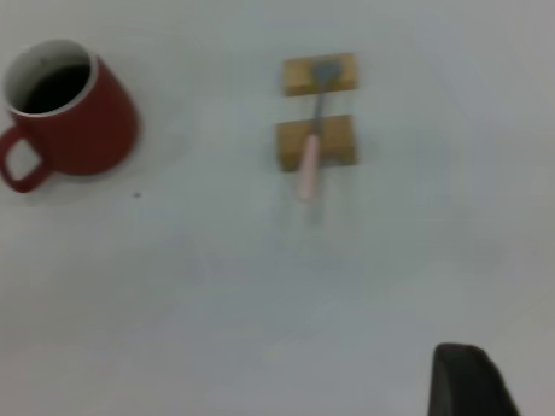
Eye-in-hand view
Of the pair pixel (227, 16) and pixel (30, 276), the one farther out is pixel (227, 16).
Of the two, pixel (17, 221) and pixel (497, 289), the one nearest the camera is pixel (497, 289).
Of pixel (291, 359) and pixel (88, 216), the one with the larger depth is pixel (88, 216).
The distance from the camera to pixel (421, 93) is 597 millimeters.
